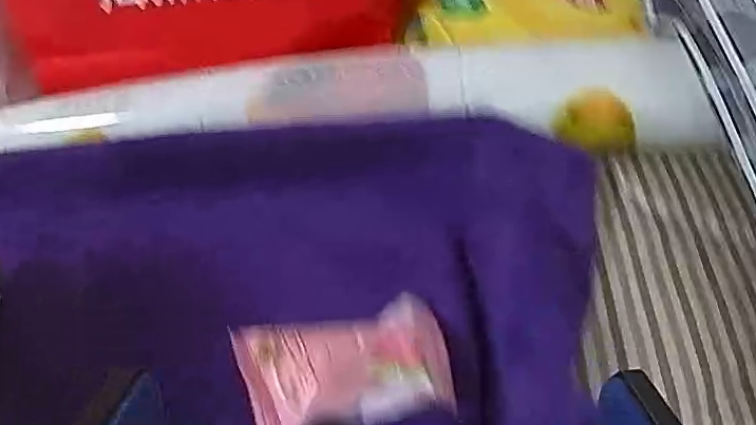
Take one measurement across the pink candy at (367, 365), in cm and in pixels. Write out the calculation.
Actual span ≈ 6.5 cm
Opposite edges: (249, 399), (444, 344)
Apparent span = √((444 − 249)² + (399 − 344)²) = 203 px
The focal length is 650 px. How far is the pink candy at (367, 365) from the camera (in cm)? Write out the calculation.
Depth = focal length × actual span ÷ apparent span = 650 × 6.5 ÷ 203 = 20.8 cm
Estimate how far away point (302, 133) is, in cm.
28.5
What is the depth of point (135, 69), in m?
0.345
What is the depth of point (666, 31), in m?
0.309
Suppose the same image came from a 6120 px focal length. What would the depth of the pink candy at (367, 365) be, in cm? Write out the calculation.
Depth = focal length × actual span ÷ apparent span = 6120 × 6.5 ÷ 203 = 196.0 cm
